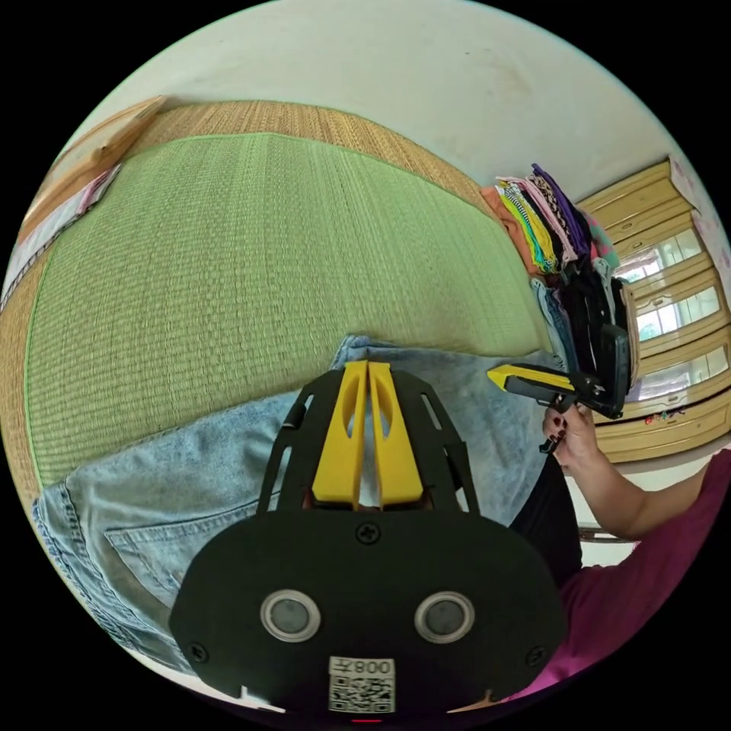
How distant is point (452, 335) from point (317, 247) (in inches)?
13.77

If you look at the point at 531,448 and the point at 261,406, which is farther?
the point at 531,448

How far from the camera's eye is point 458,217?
0.685 meters

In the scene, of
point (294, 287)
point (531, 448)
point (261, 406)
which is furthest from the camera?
point (531, 448)

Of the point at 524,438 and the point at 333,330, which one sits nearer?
the point at 333,330

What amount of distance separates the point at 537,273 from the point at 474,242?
29.12 inches

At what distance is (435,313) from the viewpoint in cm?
46.7

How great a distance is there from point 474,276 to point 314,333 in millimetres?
577

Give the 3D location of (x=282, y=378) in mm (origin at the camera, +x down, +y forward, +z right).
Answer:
(6, 284, -118)

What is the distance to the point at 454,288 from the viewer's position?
0.532 metres

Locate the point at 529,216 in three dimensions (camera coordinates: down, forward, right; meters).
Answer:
(-0.960, 0.869, 0.987)

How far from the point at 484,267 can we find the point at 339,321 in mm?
653

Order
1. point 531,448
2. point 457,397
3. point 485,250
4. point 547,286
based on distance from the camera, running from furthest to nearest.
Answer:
1. point 547,286
2. point 485,250
3. point 531,448
4. point 457,397

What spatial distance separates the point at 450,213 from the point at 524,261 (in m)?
0.769

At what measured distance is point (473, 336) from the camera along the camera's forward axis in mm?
524

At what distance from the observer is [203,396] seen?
22.8cm

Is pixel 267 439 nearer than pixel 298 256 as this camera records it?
Yes

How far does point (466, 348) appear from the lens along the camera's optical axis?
496mm

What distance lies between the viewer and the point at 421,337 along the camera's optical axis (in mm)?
424

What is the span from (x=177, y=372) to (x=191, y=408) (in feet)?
0.172

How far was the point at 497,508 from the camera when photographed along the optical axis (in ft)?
1.406

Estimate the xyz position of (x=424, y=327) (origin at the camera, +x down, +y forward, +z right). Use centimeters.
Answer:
(-9.8, 43.7, 11.8)

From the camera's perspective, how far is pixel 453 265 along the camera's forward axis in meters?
0.559
